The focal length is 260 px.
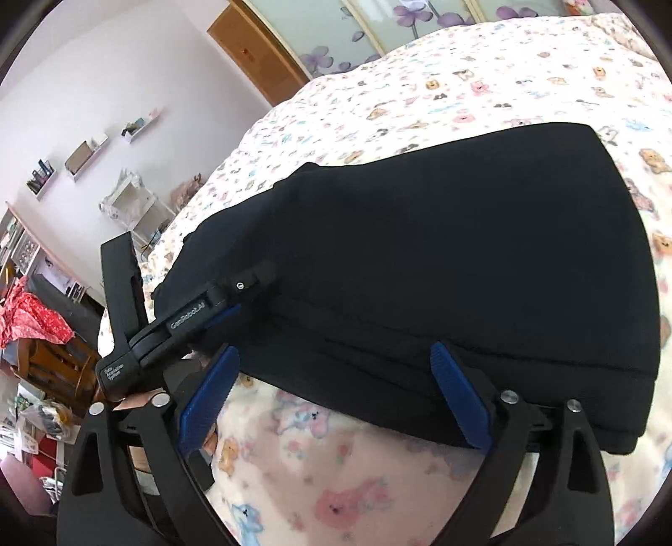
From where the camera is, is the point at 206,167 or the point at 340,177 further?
the point at 206,167

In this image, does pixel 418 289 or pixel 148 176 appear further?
pixel 148 176

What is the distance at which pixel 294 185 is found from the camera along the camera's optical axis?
0.241 m

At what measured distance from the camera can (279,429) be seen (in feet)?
0.434

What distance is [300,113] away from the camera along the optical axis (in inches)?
27.83

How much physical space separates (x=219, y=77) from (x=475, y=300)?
345.8cm

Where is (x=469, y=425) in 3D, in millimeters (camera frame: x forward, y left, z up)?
(68, -45, -51)

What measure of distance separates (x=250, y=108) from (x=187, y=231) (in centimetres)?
285.6

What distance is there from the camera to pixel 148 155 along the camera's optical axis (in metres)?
1.751

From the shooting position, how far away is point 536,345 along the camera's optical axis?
0.284 ft

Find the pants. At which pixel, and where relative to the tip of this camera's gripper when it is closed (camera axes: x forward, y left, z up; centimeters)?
[462,252], offset (-0.1, -6.7, 4.8)

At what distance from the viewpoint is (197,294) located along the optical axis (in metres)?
0.140

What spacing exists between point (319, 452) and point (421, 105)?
0.404 m

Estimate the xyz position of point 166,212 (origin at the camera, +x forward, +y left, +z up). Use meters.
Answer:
(1.840, 1.454, 0.528)

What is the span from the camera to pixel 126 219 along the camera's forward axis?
1494 millimetres

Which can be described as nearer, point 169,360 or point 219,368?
point 219,368

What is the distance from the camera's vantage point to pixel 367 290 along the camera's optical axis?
157mm

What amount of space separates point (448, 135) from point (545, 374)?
232 millimetres
